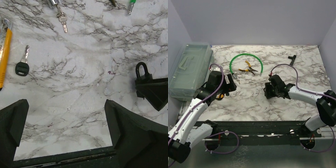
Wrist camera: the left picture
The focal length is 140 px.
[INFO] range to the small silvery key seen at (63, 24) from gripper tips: 0.215 meters.
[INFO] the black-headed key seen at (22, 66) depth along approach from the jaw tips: 0.127 meters.
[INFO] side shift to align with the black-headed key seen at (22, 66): 0.094 meters to the left.
